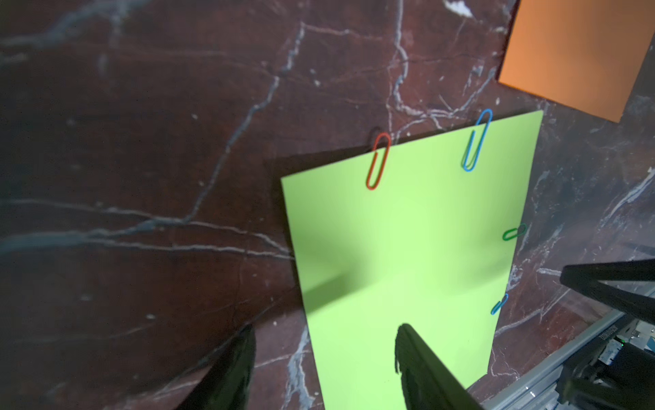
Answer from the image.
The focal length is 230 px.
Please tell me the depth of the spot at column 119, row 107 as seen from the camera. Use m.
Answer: Somewhere near 0.060 meters.
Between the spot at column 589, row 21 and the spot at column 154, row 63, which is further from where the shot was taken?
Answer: The spot at column 589, row 21 is further away.
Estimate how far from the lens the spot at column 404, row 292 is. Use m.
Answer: The camera is 0.127 meters from the spot at column 404, row 292.
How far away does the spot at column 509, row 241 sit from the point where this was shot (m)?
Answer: Estimated at 0.157 meters.
